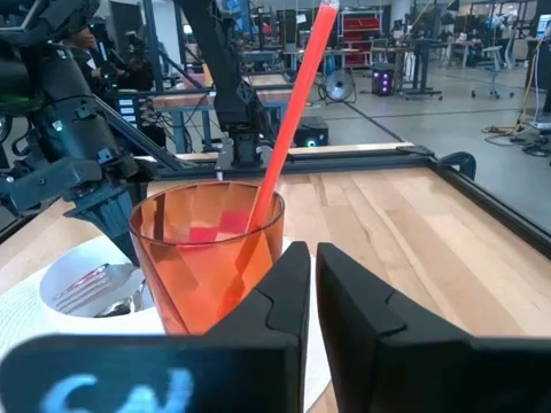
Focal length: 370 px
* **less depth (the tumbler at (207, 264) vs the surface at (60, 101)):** the tumbler at (207, 264)
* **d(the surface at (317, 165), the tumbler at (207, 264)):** 60.0 cm
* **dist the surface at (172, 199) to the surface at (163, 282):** 6.5 cm
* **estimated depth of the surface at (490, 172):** 287.6 cm
